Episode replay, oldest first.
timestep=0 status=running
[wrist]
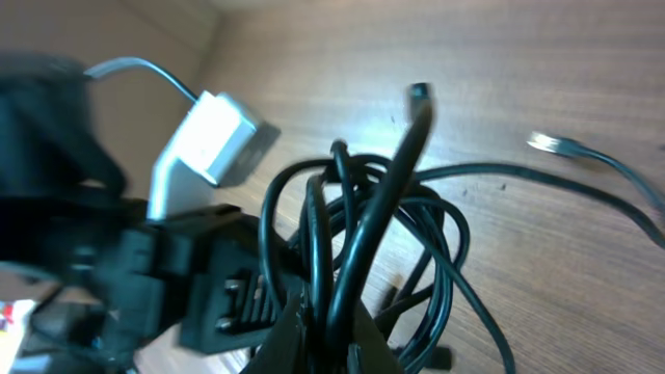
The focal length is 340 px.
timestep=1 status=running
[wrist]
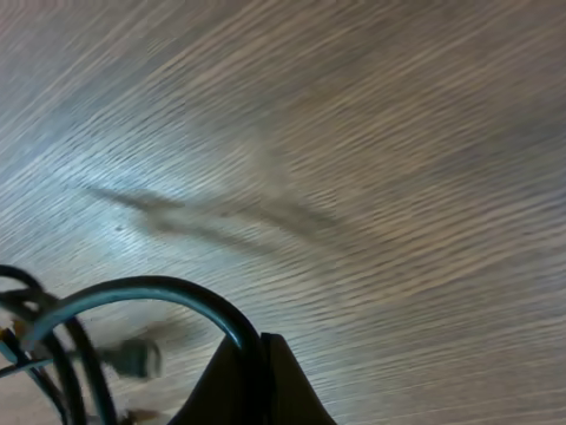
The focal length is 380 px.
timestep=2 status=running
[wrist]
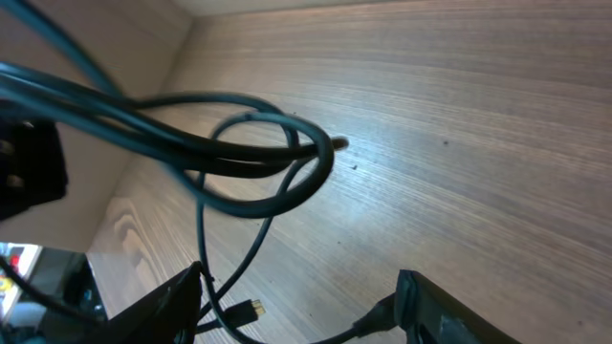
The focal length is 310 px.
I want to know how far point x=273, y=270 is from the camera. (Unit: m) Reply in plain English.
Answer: About 0.443 meters.
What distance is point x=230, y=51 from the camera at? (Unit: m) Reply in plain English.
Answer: I'd say 0.719 meters.
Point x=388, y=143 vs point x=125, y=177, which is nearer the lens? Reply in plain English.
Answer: Point x=388, y=143, I think.
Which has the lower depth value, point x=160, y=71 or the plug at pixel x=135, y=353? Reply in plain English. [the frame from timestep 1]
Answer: Point x=160, y=71 sits closer.
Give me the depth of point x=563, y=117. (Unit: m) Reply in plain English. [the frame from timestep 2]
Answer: The camera is 0.278 meters from point x=563, y=117.
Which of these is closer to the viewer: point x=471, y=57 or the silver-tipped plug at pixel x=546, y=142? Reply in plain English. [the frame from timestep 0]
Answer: The silver-tipped plug at pixel x=546, y=142 is closer.
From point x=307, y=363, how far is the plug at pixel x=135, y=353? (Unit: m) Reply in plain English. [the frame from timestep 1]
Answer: Looks like 0.107 meters.
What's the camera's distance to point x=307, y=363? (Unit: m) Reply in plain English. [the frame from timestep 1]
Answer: Depth: 0.201 meters.
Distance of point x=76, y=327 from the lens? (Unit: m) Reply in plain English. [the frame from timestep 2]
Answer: I'd estimate 2.181 meters.
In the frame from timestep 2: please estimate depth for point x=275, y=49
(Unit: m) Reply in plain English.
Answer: The camera is 0.602 meters from point x=275, y=49.
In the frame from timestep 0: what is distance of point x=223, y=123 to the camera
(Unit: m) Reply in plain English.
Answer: Looks like 0.156 meters.
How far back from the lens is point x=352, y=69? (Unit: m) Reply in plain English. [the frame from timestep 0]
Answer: 0.498 meters.
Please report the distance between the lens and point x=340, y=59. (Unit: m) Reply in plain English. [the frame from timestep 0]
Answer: It's about 0.519 meters away.
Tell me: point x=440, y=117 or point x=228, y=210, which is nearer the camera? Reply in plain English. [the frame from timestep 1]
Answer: Point x=440, y=117 is the nearer one.
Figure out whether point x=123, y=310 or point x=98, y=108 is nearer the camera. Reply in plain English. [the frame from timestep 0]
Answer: Point x=123, y=310 sits closer.
